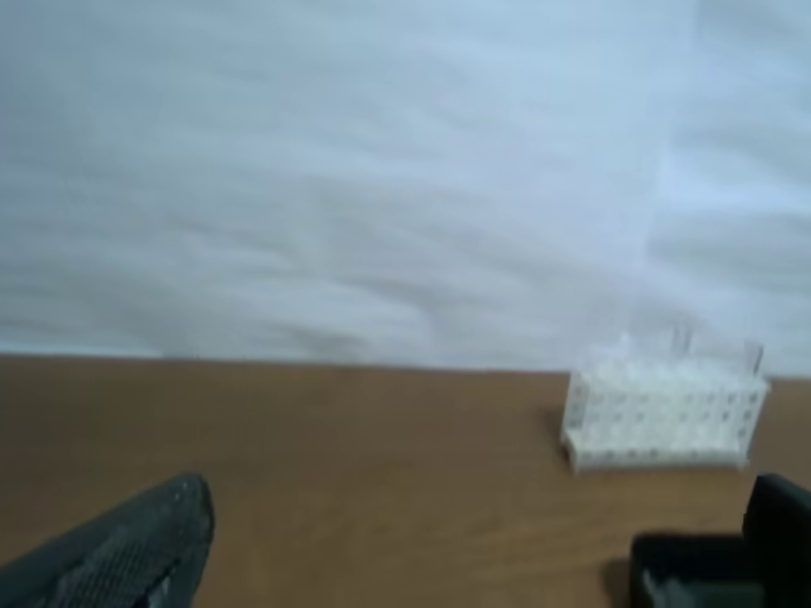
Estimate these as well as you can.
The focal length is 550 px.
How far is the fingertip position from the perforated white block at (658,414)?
Around 0.450 m

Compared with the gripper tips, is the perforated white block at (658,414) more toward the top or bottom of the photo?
Top

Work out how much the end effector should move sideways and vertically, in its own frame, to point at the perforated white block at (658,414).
Right: 0.160 m, then down: 0.242 m

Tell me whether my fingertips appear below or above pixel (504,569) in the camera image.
Above

